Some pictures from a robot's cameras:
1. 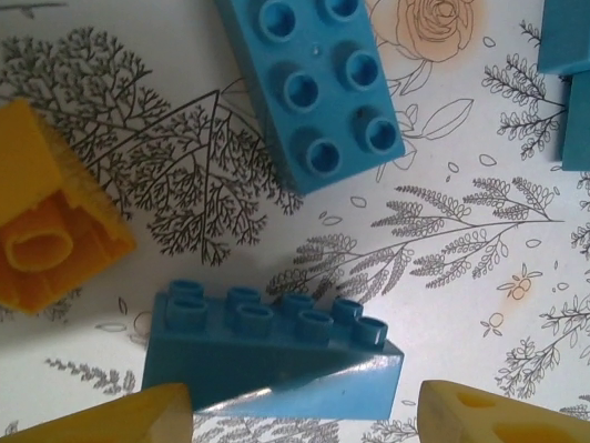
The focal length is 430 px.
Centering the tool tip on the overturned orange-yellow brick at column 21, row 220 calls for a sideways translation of 60 millimeters to the left.
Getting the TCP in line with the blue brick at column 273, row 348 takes 8 millimeters to the left and 6 millimeters up.
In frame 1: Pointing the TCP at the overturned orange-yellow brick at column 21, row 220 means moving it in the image up.
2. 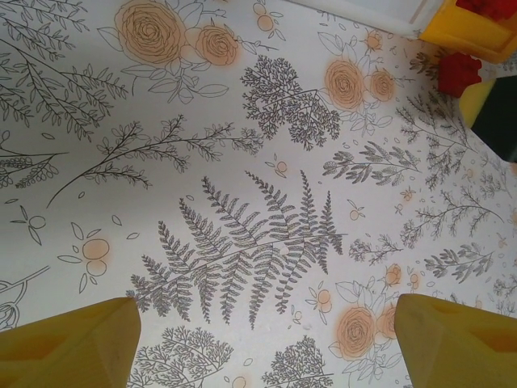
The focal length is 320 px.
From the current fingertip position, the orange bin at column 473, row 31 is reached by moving 177 millimeters to the right, 81 millimeters up and 229 millimeters forward.
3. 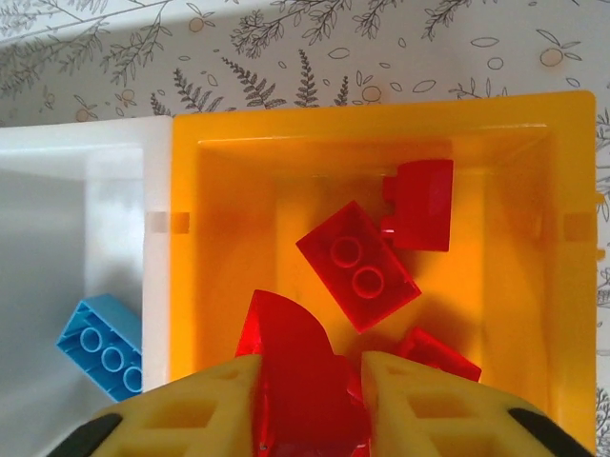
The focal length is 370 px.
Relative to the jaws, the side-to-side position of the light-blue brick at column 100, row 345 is 108 millimeters to the left.
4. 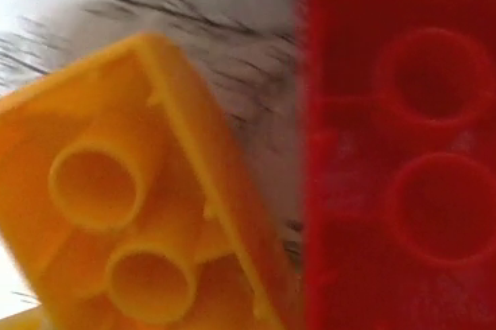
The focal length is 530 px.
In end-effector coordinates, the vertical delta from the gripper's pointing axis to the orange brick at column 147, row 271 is 23 millimeters up.
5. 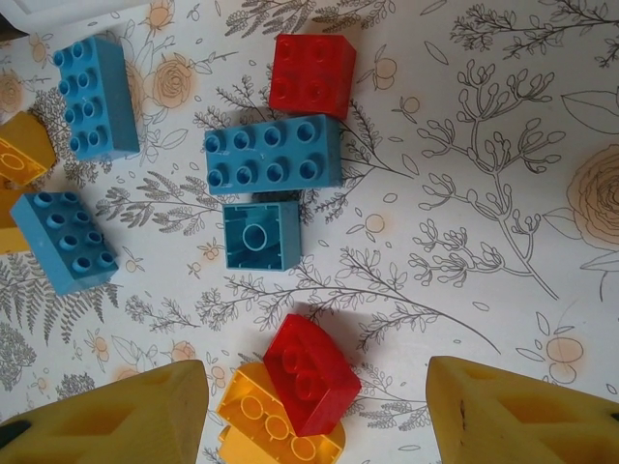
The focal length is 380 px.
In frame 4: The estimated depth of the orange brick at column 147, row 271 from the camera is 72 millimeters.
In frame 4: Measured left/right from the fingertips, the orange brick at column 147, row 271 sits 7 millimeters to the left.
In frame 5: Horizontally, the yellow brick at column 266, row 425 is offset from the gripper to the left.
